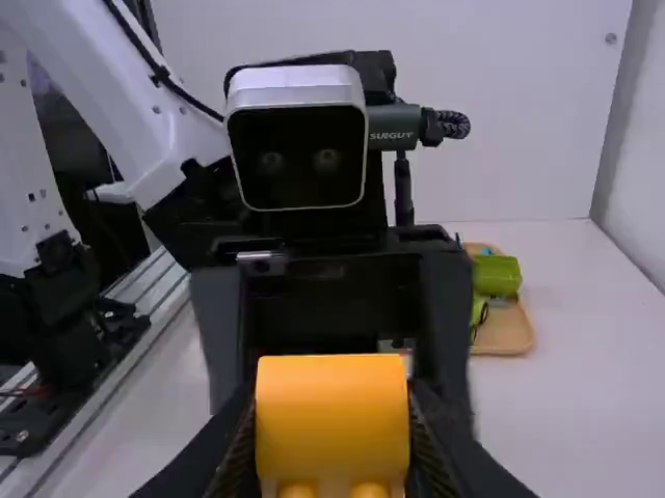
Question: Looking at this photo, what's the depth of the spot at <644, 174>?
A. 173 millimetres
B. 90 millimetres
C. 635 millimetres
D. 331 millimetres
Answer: C.

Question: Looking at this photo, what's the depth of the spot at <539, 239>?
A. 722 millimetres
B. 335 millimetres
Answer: A.

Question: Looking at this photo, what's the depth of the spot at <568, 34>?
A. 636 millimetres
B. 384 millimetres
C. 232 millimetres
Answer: A.

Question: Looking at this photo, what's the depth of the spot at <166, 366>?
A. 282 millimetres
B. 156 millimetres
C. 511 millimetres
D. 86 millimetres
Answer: C.

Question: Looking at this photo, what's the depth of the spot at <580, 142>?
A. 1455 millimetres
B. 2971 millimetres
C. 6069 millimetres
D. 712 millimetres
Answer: D.

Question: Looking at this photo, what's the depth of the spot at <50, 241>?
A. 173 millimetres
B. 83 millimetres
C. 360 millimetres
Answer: C.

